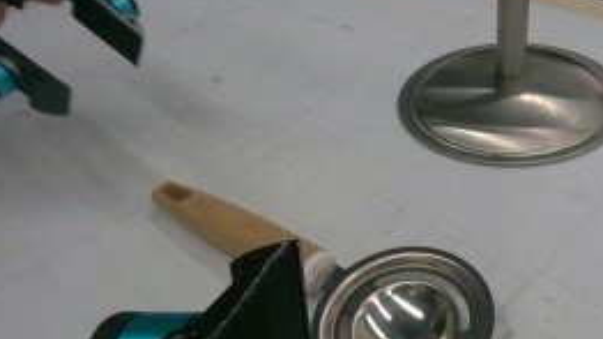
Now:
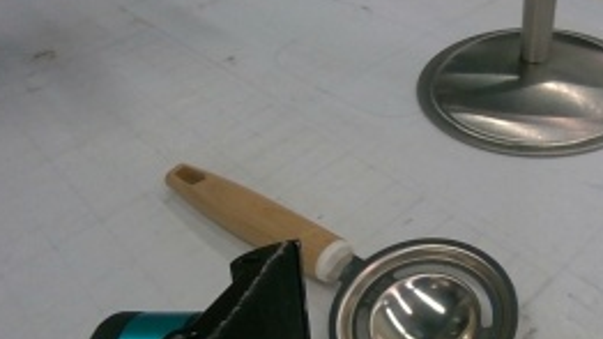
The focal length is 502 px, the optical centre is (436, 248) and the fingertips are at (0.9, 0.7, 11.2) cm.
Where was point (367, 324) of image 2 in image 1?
[348, 330]
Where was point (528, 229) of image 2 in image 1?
[505, 236]
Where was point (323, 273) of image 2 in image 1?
[306, 283]
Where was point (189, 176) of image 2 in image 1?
[176, 193]
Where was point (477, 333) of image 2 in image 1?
[456, 336]
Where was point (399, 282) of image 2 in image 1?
[380, 290]
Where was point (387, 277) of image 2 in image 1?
[368, 286]
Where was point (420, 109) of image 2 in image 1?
[400, 123]
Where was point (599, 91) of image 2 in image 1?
[573, 102]
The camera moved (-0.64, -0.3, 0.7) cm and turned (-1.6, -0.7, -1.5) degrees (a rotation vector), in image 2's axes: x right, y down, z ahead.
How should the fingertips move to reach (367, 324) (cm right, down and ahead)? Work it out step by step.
Match in image 1: (348, 330)
Lens distortion: small
Corrected for the turn = (348, 330) rotated by (1.6, 0.7, 1.5) degrees = (353, 313)
Parallax in x = 353 - 367 = -14 px
Pixels from centre = 353 - 436 = -83 px
Depth = (focal length × move right - pixels from centre × move ahead) / parallax = (502 × (-0.64) - (-83) × 0.7) / (-14) = (-321.28 - (-58.1)) / (-14) = -263.18 / (-14) = 18.8 cm
Right of the camera = (x - centre x) × depth / focal length = (367 - 436) × 18.8 / 502 = -2.6 cm
Down from the camera = (y - centre y) × depth / focal length = (324 - 248) × 18.8 / 502 = 2.8 cm
Offset = (right, down, depth) - fingertips = (-2.6, 2.8, 18.8) - (0.9, 0.7, 11.2) = (-3.5, 2.1, 7.6) cm
Between the fingers? no
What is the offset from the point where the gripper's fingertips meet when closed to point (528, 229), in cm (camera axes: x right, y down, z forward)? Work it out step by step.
Match in image 1: (505, 236)
Lens distortion: small
Corrected for the turn = (505, 236) rotated by (1.6, 0.7, 1.5) degrees = (512, 224)
Parallax in x = 512 - 528 = -16 px
Pixels from centre = 512 - 436 = 76 px
Depth = (focal length × move right - pixels from centre × move ahead) / parallax = (502 × (-0.64) - 76 × 0.7) / (-16) = (-321.28 - 53.2) / (-16) = -374.48 / (-16) = 23.4 cm
Right of the camera = (x - centre x) × depth / focal length = (528 - 436) × 23.4 / 502 = 4.3 cm
Down from the camera = (y - centre y) × depth / focal length = (229 - 248) × 23.4 / 502 = -0.9 cm
Offset = (right, down, depth) - fingertips = (4.3, -0.9, 23.4) - (0.9, 0.7, 11.2) = (3.4, -1.6, 12.2) cm
Between the fingers? no
